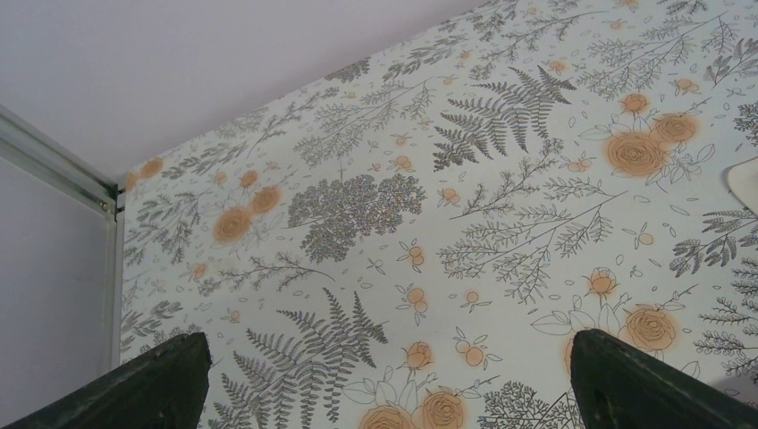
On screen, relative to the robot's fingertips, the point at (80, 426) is lower.
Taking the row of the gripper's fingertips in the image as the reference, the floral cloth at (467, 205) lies above it.
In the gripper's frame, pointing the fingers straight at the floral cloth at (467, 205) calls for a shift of 6.8 centimeters to the right and 6.0 centimeters down.
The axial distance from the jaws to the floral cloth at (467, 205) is 22.9 centimeters.
